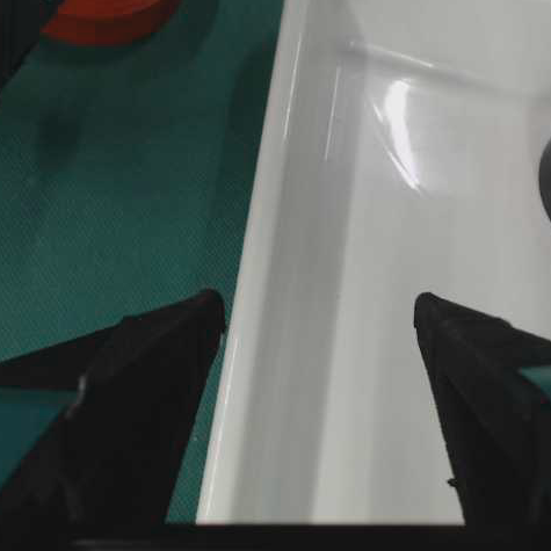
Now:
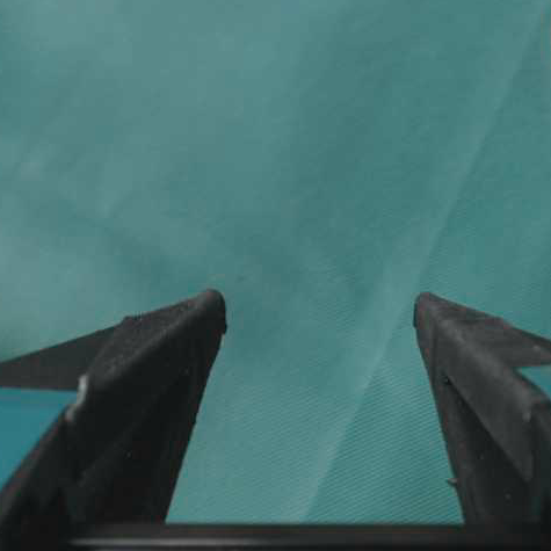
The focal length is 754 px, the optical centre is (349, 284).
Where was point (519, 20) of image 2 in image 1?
out of view
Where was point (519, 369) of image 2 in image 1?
on the gripper
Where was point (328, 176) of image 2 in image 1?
out of view
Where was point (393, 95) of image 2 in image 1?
out of view
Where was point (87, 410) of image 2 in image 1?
on the gripper
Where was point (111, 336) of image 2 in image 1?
on the gripper
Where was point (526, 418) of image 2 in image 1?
on the gripper
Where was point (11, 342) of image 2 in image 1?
out of view
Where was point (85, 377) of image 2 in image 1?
on the gripper
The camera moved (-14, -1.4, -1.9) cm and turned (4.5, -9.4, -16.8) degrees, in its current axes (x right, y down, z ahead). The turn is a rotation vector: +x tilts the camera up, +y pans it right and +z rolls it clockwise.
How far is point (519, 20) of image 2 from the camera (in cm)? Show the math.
Same point in image 1: out of view, so can't triangulate
Estimated depth ≈ 32.5 cm
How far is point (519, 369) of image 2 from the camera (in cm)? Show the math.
Same point in image 1: it moves with the camera, so can't triangulate
Estimated depth ≈ 10.1 cm
